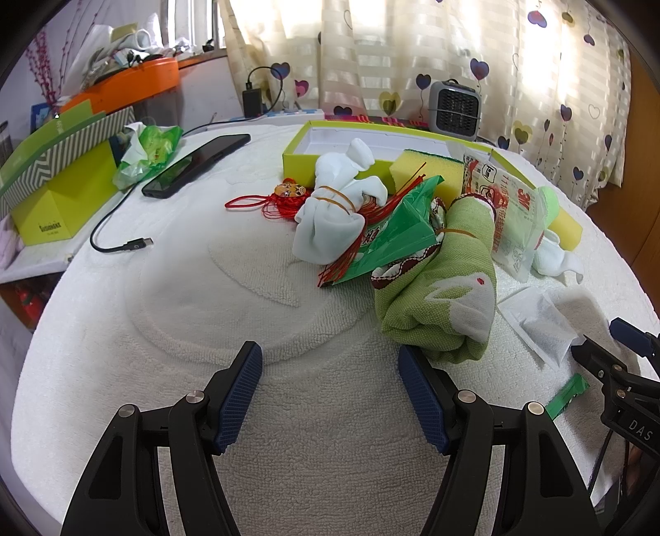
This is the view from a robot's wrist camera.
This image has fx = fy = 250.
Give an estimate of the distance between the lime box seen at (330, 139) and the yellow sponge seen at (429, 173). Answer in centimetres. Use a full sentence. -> distance from the lime box seen at (330, 139) to the yellow sponge seen at (429, 173) is roughly 21.4 cm
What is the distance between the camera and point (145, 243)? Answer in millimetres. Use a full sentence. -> Seen from the camera, point (145, 243) lies at a depth of 175 mm.
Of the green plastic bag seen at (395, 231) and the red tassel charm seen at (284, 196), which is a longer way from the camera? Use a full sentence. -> Of the green plastic bag seen at (395, 231) and the red tassel charm seen at (284, 196), the more distant from the viewpoint is the red tassel charm.
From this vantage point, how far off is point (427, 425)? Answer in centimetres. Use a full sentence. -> Point (427, 425) has a depth from the camera of 7.6 cm.
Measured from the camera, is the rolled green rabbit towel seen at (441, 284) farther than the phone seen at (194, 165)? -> No.
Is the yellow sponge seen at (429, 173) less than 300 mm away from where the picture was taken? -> Yes.
